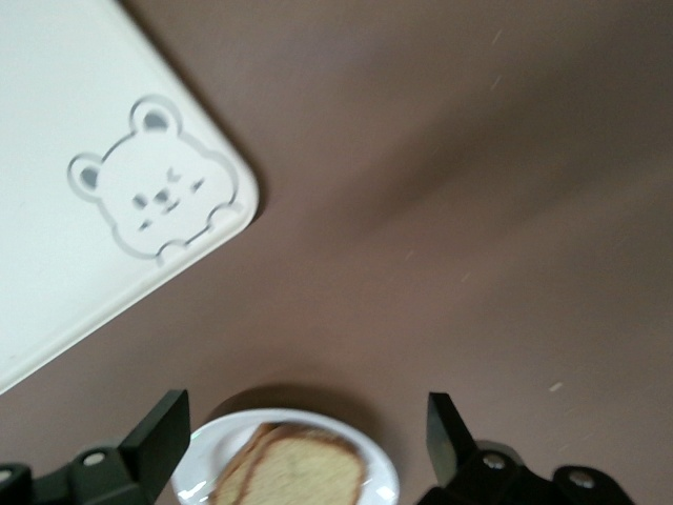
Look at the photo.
1. What depth would a depth sensor at the camera report for the plate seen at 210,451, in centimeters? Round it. Just the number.
41
2. What lateral offset separates the plate seen at 210,451 from the gripper's fingertips, in centimeters? Round it.
12 to the left
